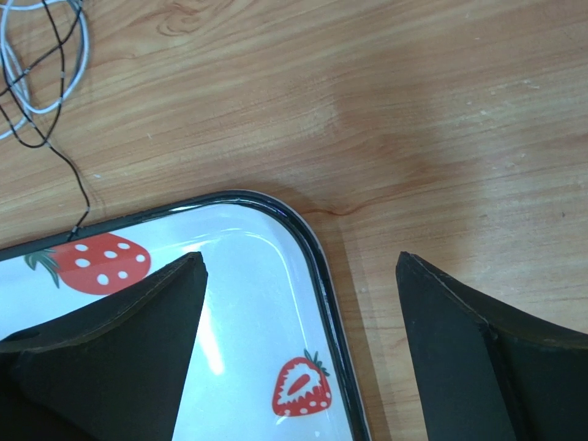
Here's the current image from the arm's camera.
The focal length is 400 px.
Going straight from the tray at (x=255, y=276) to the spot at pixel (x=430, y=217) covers 90 mm.
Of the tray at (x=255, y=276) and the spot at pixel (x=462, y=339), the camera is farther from the tray at (x=255, y=276).
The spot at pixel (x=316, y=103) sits 182 mm from the camera.
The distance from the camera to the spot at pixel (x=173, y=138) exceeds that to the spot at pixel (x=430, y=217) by 31 mm.
